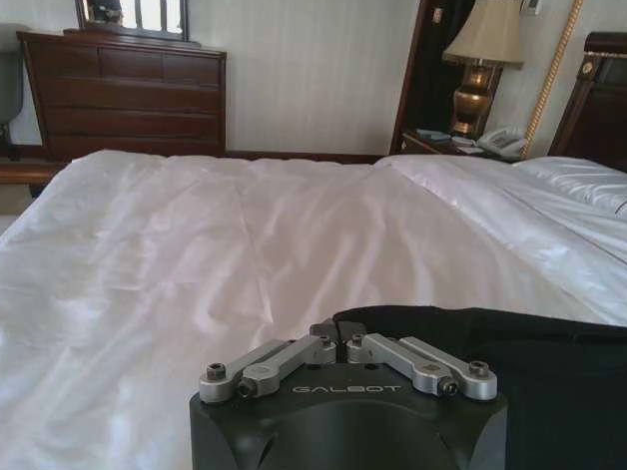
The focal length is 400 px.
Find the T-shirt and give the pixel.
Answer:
(511,365)

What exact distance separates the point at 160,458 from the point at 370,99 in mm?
3421

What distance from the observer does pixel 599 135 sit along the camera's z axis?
1771 millimetres

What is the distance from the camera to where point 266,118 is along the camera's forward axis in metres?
3.28

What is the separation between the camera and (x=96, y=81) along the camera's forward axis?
2420mm

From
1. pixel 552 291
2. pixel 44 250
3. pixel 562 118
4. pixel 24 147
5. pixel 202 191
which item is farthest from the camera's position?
pixel 24 147

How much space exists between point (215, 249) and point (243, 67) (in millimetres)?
2632

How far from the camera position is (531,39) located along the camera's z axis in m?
2.15

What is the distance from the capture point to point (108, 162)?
3.849 feet

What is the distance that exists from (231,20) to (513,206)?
261.1cm

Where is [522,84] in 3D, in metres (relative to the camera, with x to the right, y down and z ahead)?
(1.177, -0.849, 2.209)

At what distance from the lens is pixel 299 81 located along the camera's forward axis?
3215mm

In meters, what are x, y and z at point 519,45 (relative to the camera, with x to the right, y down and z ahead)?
(1.101, -1.013, 2.097)

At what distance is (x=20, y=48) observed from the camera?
2.27 m

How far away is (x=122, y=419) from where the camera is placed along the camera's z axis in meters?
0.44

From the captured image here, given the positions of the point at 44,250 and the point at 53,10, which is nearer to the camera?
the point at 44,250

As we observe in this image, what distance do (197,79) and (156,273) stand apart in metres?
2.21

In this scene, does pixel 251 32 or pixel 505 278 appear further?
pixel 251 32
